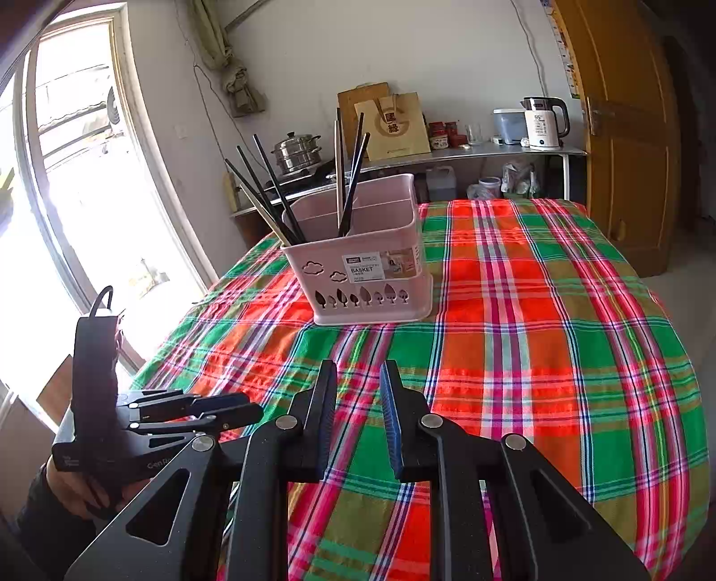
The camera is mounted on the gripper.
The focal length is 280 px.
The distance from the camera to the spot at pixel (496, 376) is 0.208 m.
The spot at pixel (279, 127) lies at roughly 1.474 m from the camera.
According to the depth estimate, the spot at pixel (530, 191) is 1.167 m from the camera.
